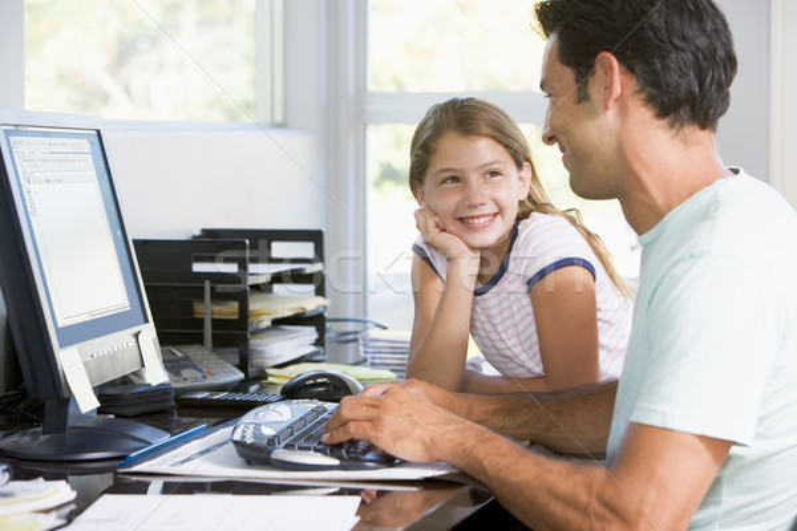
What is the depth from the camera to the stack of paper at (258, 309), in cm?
215.0
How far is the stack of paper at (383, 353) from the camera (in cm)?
261.5
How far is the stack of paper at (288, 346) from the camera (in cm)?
217.0
